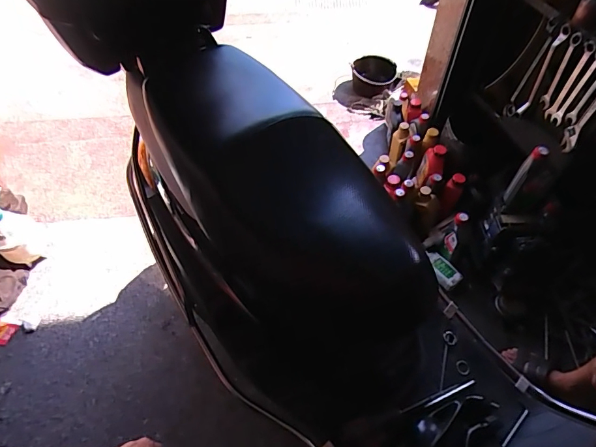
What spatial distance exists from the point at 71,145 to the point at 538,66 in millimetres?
2105

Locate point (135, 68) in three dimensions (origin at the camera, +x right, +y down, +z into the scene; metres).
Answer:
(-0.361, -0.347, 0.891)

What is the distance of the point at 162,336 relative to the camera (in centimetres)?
138.9

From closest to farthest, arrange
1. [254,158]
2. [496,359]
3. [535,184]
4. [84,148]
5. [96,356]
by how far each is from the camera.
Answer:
[254,158]
[496,359]
[535,184]
[96,356]
[84,148]

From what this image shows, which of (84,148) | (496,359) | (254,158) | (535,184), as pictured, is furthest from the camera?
(84,148)

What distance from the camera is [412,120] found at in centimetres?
177.7

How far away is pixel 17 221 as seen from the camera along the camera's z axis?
1.500 metres

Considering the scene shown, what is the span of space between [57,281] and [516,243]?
1.677 m

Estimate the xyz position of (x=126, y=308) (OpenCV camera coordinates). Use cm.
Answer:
(-61.2, 30.1, 146.0)

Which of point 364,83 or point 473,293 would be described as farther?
point 364,83

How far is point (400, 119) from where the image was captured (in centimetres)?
181.1

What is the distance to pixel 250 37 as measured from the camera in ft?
8.561

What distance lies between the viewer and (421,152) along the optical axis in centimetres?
165.2

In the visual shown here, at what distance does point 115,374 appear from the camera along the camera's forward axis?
4.319 feet

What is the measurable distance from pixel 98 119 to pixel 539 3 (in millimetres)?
2141

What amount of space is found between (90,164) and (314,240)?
1.592 meters

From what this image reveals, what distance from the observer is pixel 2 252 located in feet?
4.914

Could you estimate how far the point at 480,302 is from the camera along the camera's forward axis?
143.6cm

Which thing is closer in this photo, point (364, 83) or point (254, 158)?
point (254, 158)

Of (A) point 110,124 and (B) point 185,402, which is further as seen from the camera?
(A) point 110,124

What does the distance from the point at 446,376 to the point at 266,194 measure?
2.151 ft

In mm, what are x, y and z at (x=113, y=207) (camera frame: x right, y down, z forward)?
(-795, -70, 1757)

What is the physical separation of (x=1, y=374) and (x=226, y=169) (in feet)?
3.798
